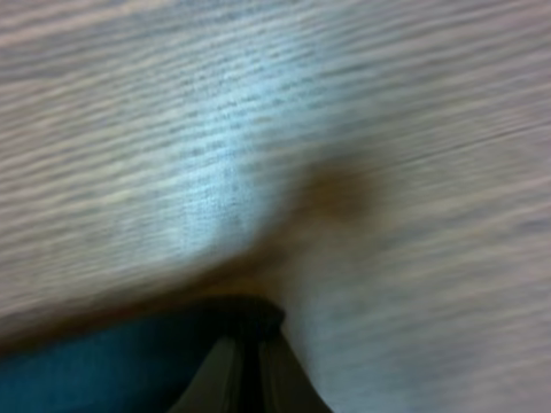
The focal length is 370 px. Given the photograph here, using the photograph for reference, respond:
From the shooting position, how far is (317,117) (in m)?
0.12

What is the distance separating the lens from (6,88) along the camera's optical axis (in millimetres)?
126

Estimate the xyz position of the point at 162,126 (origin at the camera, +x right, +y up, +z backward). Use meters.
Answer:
(-0.039, 0.028, -0.126)

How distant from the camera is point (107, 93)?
12.5 cm

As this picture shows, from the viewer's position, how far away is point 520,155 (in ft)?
0.41

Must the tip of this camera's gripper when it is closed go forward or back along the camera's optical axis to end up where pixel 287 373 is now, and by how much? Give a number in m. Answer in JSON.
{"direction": "back", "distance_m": 0.030}

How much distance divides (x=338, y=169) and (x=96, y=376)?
0.12m

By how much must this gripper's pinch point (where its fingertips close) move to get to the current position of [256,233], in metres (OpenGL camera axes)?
(0.000, 0.025, -0.035)

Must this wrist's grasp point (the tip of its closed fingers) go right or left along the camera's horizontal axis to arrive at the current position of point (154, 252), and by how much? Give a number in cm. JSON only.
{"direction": "left", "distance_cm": 3.7}

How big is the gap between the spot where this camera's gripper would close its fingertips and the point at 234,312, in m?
0.04

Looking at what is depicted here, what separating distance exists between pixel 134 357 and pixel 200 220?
60 millimetres

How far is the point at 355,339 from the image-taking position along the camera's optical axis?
0.13m

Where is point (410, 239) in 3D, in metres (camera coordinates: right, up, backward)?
(0.045, -0.011, -0.128)

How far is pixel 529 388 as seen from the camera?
0.13 m

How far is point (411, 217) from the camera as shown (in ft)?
0.42

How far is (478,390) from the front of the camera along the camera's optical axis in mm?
134

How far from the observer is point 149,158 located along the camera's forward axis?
0.420 feet

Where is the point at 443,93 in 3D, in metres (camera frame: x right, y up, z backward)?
(0.054, 0.036, -0.122)

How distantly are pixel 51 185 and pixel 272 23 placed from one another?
97mm

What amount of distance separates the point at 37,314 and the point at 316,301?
10.6 centimetres

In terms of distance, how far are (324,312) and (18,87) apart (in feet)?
0.44

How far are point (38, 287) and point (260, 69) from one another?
0.12 m
